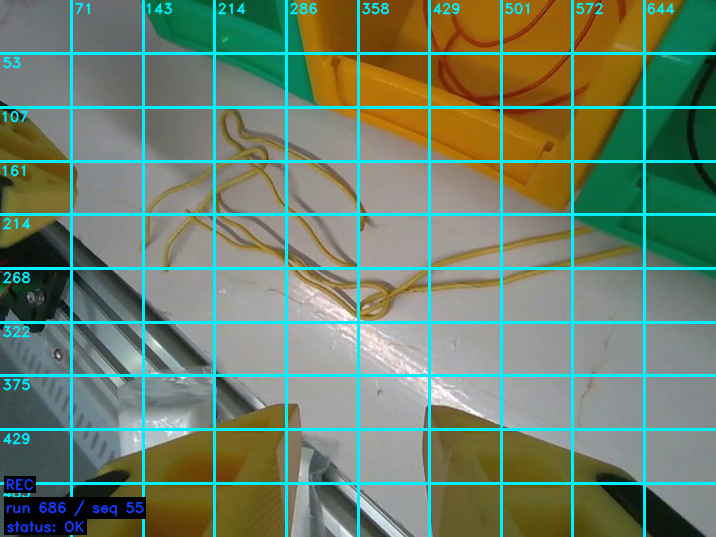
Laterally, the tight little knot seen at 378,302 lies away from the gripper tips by 0.4 in to the right.
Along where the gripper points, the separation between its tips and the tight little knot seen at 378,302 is 5.0 in.
